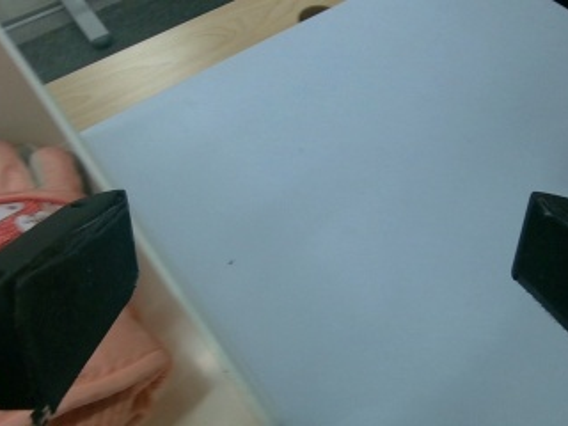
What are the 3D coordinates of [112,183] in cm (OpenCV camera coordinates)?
(-13.6, -2.3, 31.1)

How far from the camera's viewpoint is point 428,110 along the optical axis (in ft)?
1.14

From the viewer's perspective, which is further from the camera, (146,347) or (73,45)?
(73,45)

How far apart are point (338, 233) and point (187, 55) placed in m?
0.25

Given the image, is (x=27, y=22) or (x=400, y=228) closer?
(x=400, y=228)

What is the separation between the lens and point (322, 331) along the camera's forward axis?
0.846 feet

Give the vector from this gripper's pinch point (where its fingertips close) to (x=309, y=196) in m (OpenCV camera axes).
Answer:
(0.006, -0.015, 0.194)

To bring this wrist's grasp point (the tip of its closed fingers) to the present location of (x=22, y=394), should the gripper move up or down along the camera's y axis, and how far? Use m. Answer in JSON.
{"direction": "down", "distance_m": 0.026}

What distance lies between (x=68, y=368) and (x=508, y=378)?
0.27 m

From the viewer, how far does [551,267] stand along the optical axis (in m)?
0.08

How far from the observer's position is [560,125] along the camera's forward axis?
340 millimetres

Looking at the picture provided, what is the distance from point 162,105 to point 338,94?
15.9cm

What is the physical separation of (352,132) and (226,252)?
0.15 metres

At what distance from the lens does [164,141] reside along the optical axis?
32.9 centimetres

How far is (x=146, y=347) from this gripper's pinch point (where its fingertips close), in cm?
13.5

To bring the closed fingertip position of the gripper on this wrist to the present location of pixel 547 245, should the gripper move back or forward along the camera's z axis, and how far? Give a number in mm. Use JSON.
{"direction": "back", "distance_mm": 34}

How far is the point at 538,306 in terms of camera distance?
0.27m

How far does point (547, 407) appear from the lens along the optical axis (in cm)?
23.6

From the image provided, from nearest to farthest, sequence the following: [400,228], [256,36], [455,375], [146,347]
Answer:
[146,347], [455,375], [400,228], [256,36]

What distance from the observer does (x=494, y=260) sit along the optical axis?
0.28 metres

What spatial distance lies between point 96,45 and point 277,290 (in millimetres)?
1395

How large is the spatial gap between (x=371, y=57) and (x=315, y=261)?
224 millimetres

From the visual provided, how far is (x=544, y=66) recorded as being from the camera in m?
0.38

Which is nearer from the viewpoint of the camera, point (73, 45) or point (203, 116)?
point (203, 116)

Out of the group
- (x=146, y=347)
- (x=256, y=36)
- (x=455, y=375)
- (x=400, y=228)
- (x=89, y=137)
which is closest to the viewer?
(x=146, y=347)

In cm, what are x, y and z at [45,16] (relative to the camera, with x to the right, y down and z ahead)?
(-83.5, -68.8, 137.6)

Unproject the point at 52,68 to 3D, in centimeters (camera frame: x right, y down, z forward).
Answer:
(-76.9, -48.1, 130.5)
